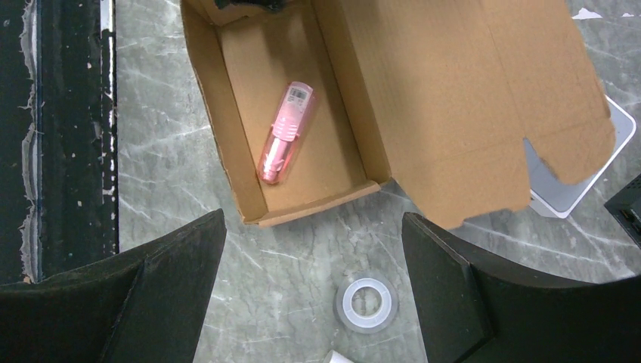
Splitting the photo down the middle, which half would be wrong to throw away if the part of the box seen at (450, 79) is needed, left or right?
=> right
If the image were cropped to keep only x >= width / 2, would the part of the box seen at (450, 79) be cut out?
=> no
